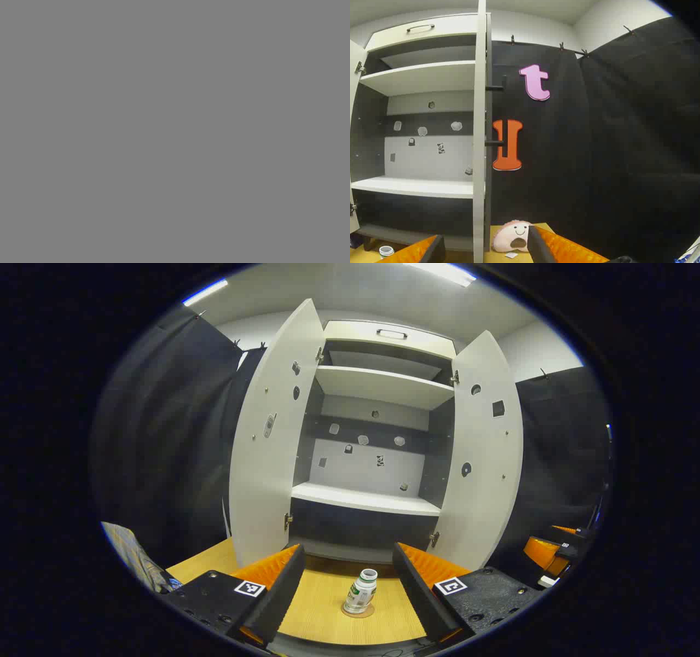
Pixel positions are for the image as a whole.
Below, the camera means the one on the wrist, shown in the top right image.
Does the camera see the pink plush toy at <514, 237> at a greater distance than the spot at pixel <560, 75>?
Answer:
No
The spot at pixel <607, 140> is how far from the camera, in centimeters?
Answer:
100.8 centimeters
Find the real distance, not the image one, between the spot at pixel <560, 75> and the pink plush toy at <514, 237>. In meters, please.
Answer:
1.083 meters
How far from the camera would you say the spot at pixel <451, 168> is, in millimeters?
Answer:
677 millimeters
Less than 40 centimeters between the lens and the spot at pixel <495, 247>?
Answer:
No
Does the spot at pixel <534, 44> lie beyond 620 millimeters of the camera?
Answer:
Yes
